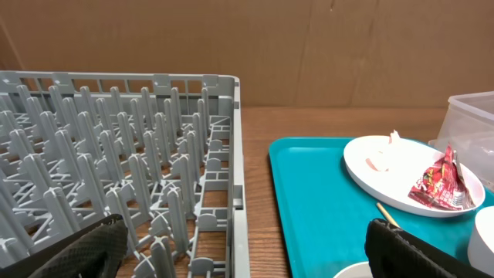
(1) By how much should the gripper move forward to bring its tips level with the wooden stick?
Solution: 17.7cm
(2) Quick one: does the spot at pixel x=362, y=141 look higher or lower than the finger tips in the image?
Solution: higher
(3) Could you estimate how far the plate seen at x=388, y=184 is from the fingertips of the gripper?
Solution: 34.3cm
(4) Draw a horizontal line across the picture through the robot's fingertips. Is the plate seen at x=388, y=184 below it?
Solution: no
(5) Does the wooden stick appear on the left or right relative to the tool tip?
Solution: right
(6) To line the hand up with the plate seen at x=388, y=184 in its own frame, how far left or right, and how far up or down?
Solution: right by 20.7cm, down by 14.8cm
